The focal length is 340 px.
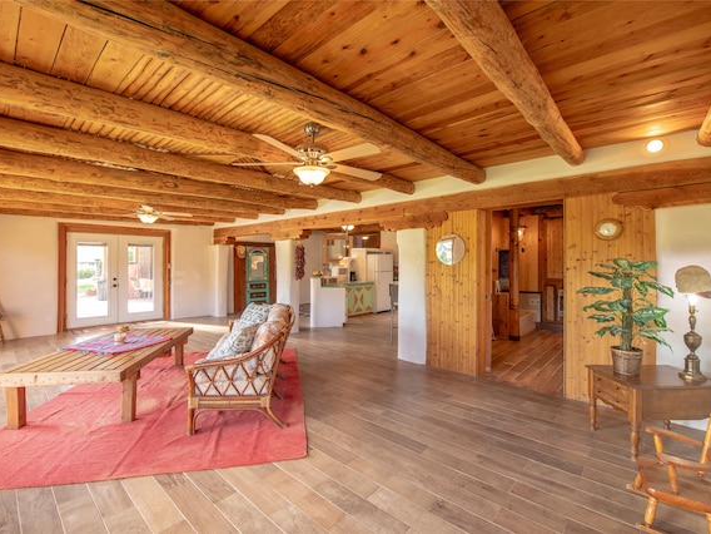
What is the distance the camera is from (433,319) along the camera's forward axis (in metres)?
4.95

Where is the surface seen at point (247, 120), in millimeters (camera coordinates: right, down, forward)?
(-933, -1251, 2879)

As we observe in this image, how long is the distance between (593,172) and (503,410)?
104 inches

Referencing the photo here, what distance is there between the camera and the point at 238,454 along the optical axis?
102 inches

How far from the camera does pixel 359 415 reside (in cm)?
331

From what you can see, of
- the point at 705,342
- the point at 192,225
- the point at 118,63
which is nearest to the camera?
the point at 118,63

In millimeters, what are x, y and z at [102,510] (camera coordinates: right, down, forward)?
(-1514, 1452, 1993)

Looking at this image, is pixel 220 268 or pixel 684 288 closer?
pixel 684 288

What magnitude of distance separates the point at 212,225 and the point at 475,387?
26.5 feet

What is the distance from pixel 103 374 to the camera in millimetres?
2918

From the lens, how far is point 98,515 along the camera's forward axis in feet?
6.41

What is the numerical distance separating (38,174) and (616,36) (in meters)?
5.24

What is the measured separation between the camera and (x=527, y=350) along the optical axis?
19.0ft

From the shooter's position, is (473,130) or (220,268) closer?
(473,130)

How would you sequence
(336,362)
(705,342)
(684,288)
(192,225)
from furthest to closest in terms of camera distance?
(192,225) > (336,362) > (705,342) > (684,288)

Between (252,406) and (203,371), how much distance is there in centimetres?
53

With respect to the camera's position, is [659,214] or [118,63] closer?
[118,63]

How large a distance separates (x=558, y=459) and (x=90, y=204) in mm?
7299

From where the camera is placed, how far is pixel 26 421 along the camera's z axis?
3033mm

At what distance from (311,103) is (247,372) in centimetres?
223

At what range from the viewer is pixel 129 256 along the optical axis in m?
8.19

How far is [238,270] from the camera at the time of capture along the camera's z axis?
1010 cm

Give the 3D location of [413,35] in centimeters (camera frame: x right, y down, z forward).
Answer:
(31, -124, 180)
